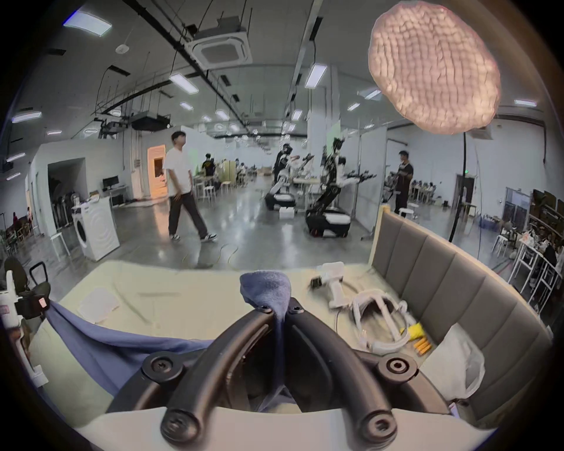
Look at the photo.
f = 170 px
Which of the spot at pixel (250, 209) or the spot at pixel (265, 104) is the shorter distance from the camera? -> spot at pixel (250, 209)
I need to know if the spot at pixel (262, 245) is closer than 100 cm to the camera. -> No.
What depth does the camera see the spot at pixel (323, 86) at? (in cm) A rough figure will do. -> 447
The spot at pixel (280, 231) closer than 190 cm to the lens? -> No.
